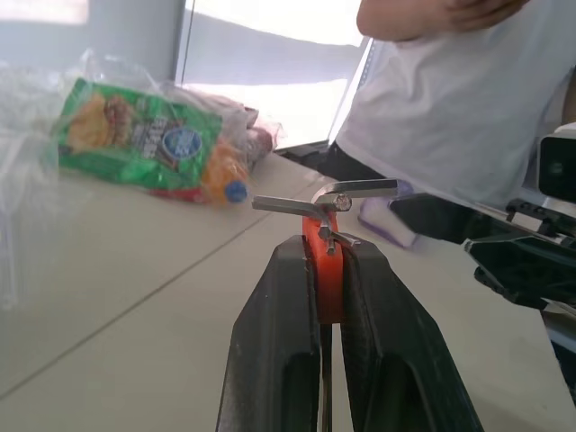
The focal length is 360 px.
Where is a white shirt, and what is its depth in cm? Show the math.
Position in the image: (446, 121)
Edge pixels: (393, 49), (543, 115)
Span in the image = √((543 - 393)² + (115 - 49)²) = 164 px
Actual span ≈ 32.0 cm
Distance = focal length × actual span / span in the image = 360 × 32.0 / 164 = 70.2 cm
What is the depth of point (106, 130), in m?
0.459
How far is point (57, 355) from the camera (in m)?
0.236
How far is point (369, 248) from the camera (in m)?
0.082
